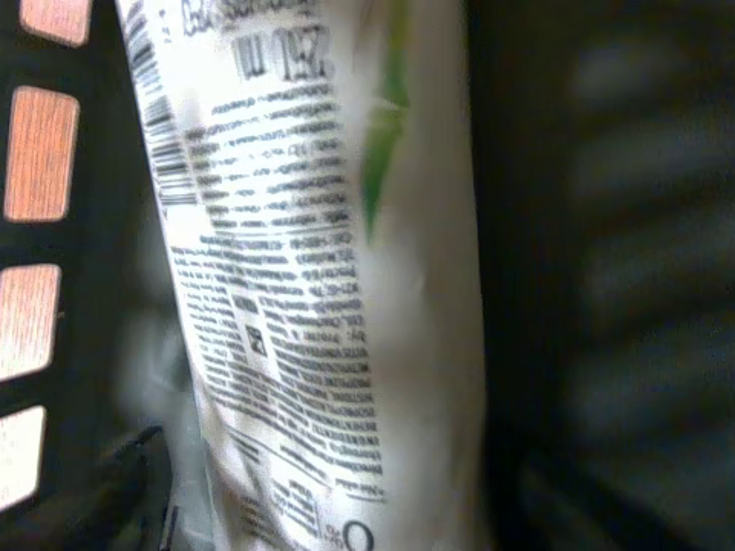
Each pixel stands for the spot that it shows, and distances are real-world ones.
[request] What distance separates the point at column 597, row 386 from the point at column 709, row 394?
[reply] Around 1.7 centimetres.
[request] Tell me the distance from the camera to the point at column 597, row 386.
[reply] The point at column 597, row 386 sits about 9.2 centimetres away.
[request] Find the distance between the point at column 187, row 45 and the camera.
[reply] 6.9 centimetres from the camera.
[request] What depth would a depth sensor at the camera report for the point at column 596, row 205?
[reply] Maybe 8.8 centimetres.
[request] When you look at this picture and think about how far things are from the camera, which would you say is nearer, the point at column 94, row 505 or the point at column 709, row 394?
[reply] The closer one is the point at column 94, row 505.
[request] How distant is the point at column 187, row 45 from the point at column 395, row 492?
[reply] Approximately 7.4 centimetres.
